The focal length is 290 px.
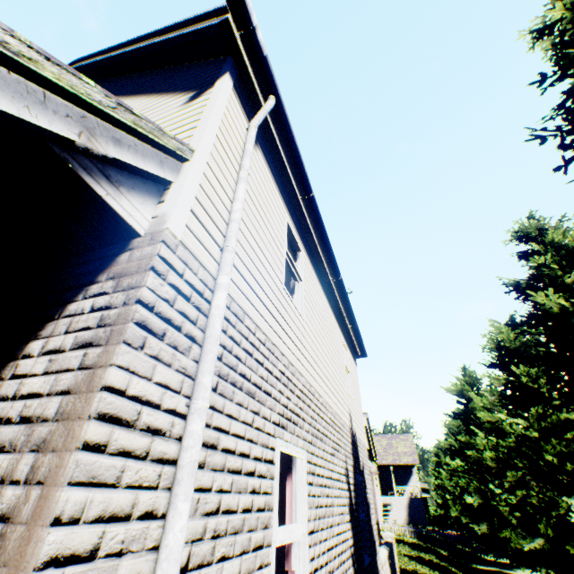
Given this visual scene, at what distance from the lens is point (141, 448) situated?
1.41 m

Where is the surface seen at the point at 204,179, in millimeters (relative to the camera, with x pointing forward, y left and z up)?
(2516, 719, 939)

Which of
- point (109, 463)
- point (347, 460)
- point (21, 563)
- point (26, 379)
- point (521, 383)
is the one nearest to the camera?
point (21, 563)

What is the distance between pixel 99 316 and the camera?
162 cm

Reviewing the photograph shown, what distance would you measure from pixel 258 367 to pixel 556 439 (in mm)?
13149

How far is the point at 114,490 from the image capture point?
1.25 meters

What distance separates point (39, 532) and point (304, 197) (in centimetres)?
534

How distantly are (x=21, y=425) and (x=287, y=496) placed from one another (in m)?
4.01

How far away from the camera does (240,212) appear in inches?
110

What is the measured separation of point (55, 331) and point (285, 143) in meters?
4.20

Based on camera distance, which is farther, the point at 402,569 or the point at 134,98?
the point at 402,569

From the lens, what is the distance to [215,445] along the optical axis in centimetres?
197

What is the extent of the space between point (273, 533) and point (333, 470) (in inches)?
107

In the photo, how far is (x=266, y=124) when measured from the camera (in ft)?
14.6

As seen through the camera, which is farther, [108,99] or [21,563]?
[108,99]

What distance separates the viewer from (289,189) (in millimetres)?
5398

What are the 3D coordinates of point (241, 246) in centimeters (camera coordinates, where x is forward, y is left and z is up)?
(300, 47, 43)

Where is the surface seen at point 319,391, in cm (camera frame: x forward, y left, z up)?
(498, -57, -181)

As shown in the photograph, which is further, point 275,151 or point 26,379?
point 275,151

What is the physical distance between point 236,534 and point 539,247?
36.1 feet

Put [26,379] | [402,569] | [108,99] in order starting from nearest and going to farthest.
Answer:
[26,379]
[108,99]
[402,569]

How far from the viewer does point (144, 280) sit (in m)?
1.67

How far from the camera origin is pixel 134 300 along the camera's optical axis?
5.25 ft
